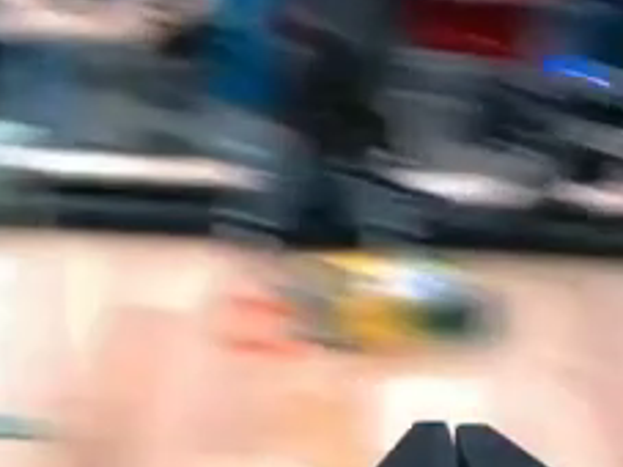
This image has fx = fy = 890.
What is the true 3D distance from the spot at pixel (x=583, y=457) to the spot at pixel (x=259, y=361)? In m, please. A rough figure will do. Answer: Looks like 0.19 m.
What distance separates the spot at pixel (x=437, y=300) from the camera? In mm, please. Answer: 544 mm.
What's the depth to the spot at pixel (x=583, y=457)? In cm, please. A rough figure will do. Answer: Close to 44 cm.
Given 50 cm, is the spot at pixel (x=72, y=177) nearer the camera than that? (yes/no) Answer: no
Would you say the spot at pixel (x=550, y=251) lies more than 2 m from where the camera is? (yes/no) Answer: no
